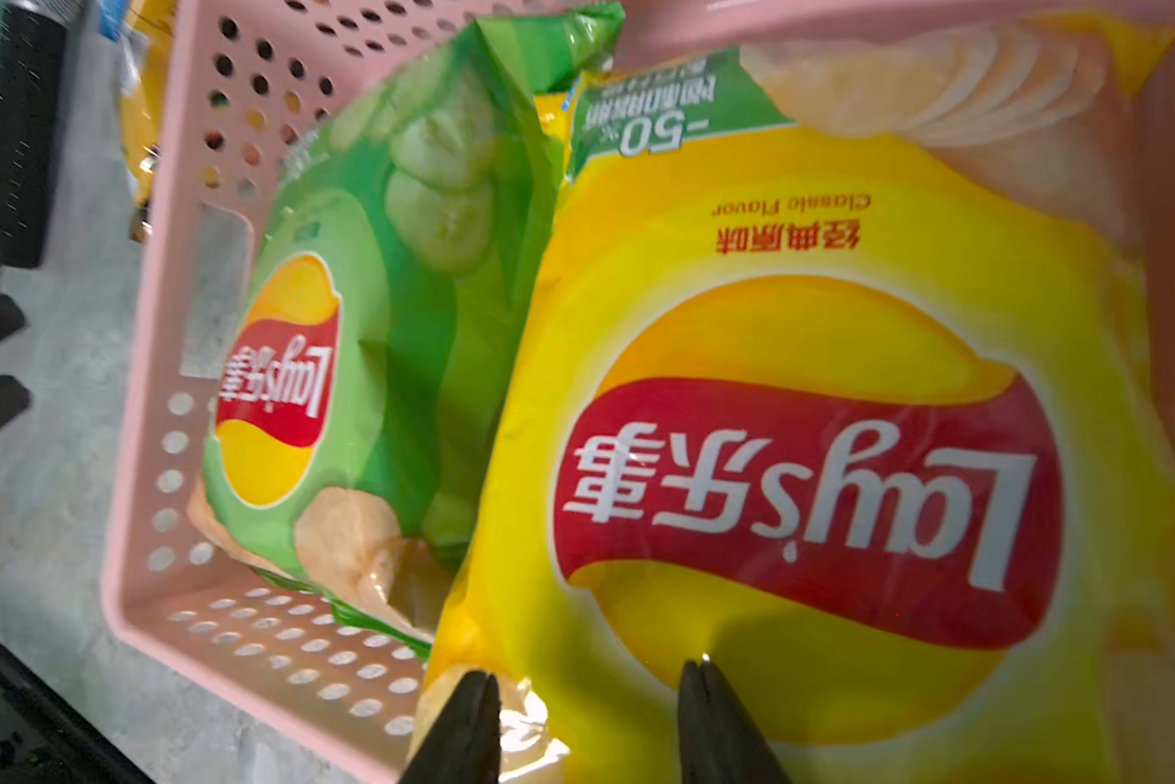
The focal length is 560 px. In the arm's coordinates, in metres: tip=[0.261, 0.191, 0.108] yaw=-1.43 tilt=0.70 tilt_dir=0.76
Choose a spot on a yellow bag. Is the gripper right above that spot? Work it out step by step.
Yellow bag: at (832, 473)
Going straight down, the gripper lands at: (602, 679)
Error right in the picture ≈ 0.039 m
Error up in the picture ≈ 0.036 m
Picture right, in the arm's axes = (cos(yaw), sin(yaw)) = (cos(-1.43), sin(-1.43)) = (0.140, -0.990)
Picture up, in the arm's axes = (-sin(yaw), cos(yaw)) = (0.990, 0.140)
Move = error right × picture right + error up × picture up = 0.039 × (0.140, -0.990) + 0.036 × (0.990, 0.140) = (0.041, -0.034) m
New position = tip + move = (0.261, 0.191) + (0.041, -0.034) = (0.302, 0.157) m
Distance to move = √(0.041² + (-0.034)²) = 0.053 m
Lined up (within 0.02 m)? 0.053 ≥ 0.02, so no
